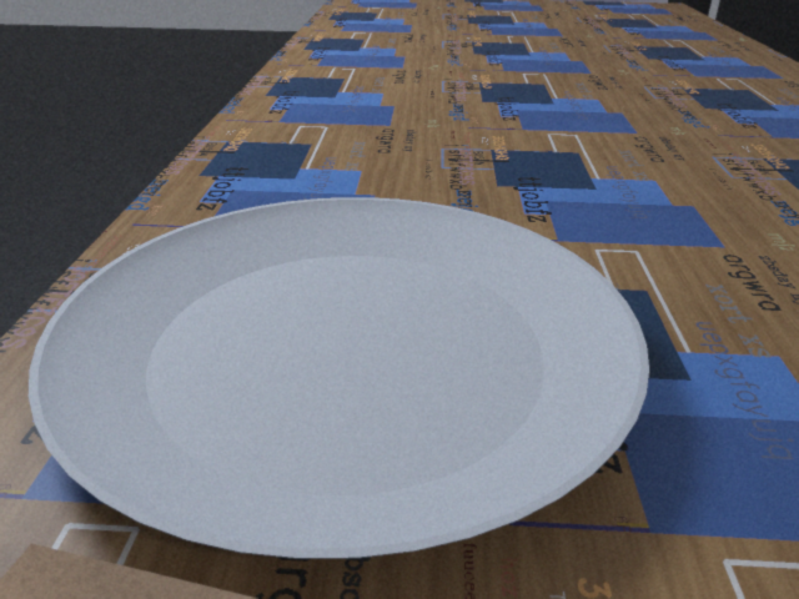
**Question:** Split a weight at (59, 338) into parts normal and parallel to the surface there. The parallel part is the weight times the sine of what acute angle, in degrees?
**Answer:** 38 deg.

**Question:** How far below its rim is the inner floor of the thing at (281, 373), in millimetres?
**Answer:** 17 mm.

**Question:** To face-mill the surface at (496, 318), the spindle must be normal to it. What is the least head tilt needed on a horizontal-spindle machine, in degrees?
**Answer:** 90 deg.

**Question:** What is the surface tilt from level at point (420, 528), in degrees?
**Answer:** 30 deg.

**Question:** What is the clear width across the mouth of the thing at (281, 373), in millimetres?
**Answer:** 232 mm.

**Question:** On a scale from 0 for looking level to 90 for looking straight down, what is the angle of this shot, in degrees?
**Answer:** 32 deg.

